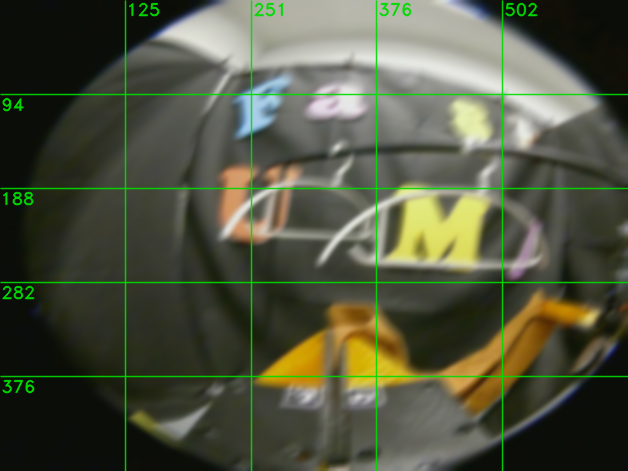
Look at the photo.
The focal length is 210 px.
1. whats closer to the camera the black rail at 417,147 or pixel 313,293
The black rail at 417,147, it seems.
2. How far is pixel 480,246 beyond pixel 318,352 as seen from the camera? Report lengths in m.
About 0.442 meters further away.
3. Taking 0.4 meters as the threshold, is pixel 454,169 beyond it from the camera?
yes
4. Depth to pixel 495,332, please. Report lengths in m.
I'd say 0.530 meters.
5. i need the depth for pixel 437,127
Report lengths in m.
Roughly 0.552 meters from the viewpoint.
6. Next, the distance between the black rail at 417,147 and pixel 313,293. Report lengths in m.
~0.558 meters
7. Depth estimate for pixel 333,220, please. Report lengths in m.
Depth: 0.652 meters.
